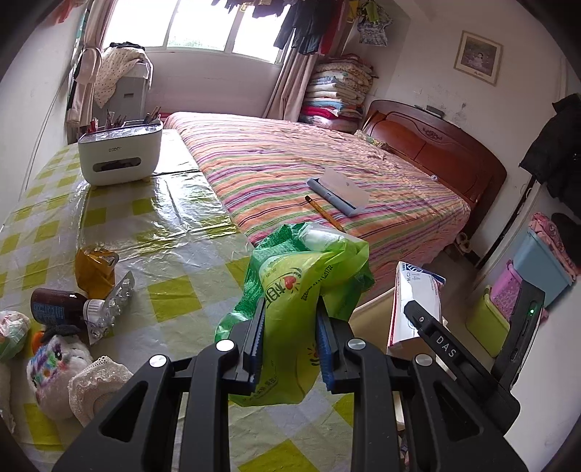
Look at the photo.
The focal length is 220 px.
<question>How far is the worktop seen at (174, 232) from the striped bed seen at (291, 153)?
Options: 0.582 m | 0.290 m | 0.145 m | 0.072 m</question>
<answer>0.582 m</answer>
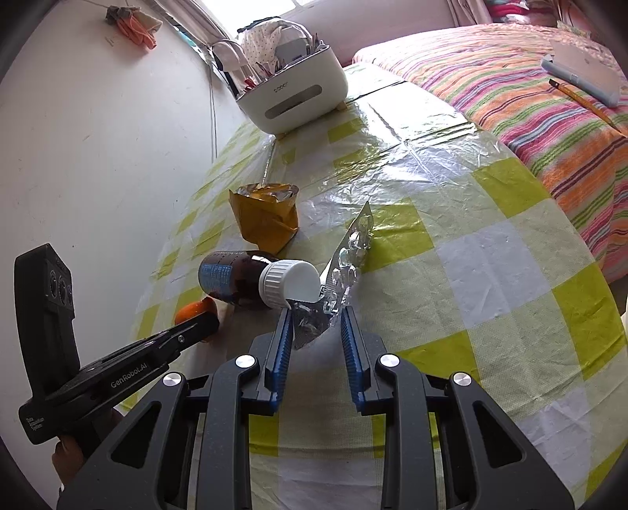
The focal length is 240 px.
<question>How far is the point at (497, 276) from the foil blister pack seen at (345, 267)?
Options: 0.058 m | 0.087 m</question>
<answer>0.087 m</answer>
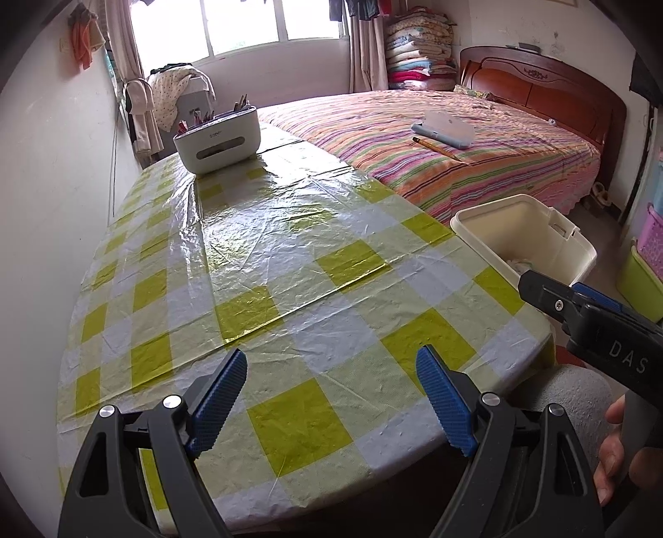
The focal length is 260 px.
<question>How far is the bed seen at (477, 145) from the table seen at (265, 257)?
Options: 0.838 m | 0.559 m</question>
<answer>0.559 m</answer>
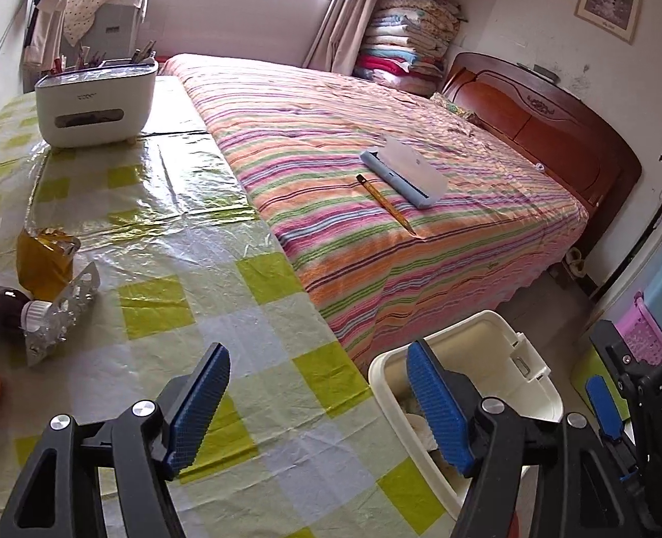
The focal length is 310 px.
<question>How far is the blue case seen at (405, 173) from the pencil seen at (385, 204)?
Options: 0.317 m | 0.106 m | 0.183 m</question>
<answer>0.106 m</answer>
